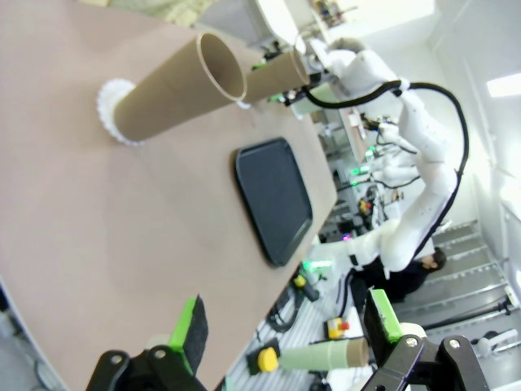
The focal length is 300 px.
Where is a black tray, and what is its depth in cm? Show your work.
Pixel: (270, 182)
Edge pixels: (257, 145), (294, 249)
Apparent size = sqrt((294 - 257)^2 + (249 - 145)^2) = 110 px
Physical size: about 26.2 cm
Distance = focal length * physical size / apparent size = 300 * 26.2 / 110 = 71.5 cm
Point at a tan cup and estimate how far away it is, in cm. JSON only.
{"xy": [201, 79], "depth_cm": 27.1}
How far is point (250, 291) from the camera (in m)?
0.51
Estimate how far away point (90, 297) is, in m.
0.26
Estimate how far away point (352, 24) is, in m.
3.37
